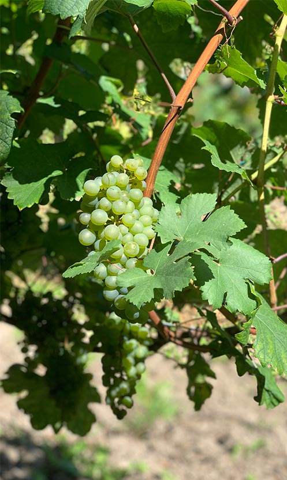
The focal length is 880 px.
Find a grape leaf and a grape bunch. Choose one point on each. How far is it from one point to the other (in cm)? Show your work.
Grape leaf: at (195, 223), depth ≈ 78.6 cm
Grape bunch: at (119, 223), depth ≈ 79.6 cm
Difference in the image plane ≈ 6.9 cm
Depth difference = 79.6 − 78.6 = 1.0 cm
Straight-line distance = √(difference in the image plane² + depth difference²) = √(6.9² + 1.0²) = 7.0 cm
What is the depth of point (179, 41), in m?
1.06
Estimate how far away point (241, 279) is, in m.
0.78
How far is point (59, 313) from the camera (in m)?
1.17
